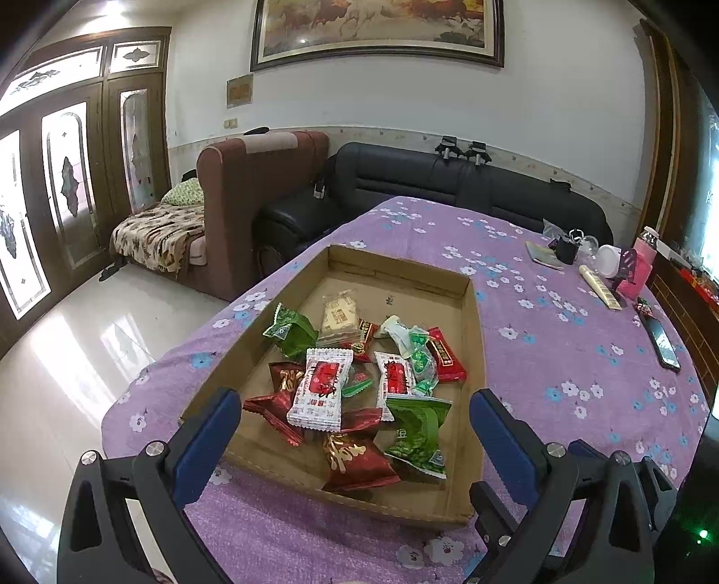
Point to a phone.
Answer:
(663, 343)

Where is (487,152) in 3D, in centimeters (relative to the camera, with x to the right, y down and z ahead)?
(81.2, -97.1, 135.8)

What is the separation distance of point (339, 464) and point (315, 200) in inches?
59.32

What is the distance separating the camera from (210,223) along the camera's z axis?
3.891ft

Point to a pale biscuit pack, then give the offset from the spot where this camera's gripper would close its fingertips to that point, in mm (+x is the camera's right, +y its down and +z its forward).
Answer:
(338, 314), offset (-17, -30, 146)

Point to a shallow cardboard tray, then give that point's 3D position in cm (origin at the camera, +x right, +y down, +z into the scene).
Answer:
(474,341), at (11.9, 3.2, 25.6)

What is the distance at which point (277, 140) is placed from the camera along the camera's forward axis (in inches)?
48.75

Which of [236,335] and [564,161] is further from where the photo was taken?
[564,161]

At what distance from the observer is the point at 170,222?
1590mm

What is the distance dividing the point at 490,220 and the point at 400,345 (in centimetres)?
59.6

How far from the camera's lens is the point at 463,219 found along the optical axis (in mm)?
650

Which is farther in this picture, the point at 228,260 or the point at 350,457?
the point at 228,260

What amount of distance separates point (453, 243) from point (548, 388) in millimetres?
360

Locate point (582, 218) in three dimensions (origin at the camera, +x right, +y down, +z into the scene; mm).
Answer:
(1310, -532, 1127)

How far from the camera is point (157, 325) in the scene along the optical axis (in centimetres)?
133.4

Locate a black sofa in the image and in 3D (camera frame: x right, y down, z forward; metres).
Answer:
[449,180], at (0.520, -0.717, 1.344)

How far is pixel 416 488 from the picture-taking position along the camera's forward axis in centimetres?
16.1

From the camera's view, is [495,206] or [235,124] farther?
[235,124]

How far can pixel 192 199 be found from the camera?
1884 millimetres

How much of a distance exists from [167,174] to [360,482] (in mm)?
3470

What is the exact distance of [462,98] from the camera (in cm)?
122.3
